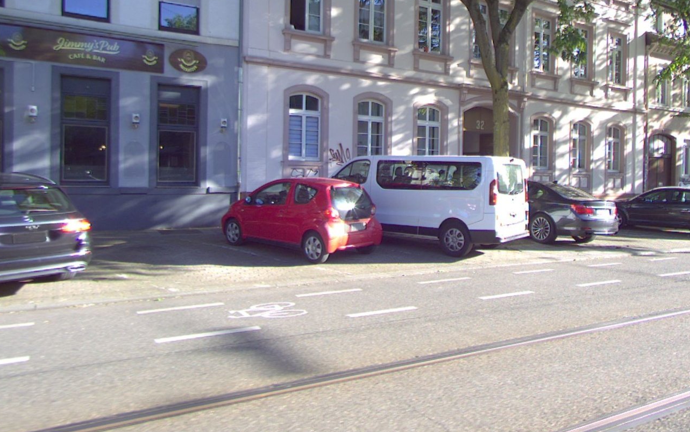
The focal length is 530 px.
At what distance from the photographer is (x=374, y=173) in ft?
38.4

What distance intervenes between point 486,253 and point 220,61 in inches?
331

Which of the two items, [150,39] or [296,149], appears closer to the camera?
[150,39]

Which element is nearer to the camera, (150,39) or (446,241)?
(446,241)

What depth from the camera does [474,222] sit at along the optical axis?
10.3m

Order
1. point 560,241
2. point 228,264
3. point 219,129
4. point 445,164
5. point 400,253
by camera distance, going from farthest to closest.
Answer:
point 219,129 → point 560,241 → point 445,164 → point 400,253 → point 228,264

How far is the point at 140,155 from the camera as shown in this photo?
1322 cm

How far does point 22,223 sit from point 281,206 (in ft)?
14.2

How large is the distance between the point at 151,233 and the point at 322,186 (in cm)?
422

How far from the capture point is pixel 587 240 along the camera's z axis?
1272 cm

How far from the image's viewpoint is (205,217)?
46.2ft

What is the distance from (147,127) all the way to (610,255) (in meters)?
11.0

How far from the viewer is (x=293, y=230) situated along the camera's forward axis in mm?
9865

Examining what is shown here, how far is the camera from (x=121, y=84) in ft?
42.2

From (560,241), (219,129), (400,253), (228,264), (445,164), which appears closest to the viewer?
(228,264)

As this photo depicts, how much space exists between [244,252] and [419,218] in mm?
3631

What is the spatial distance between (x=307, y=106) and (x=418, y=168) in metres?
5.65

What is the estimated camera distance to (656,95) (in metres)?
23.3

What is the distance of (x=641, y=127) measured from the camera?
22644 millimetres

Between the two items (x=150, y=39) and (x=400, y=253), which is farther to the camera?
(x=150, y=39)

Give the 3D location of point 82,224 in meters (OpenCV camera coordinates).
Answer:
(-3.38, 0.10, 7.02)

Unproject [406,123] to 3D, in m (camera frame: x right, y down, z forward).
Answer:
(2.01, -2.86, 16.89)

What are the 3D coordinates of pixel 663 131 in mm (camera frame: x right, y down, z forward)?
(14987, -3789, 24103)
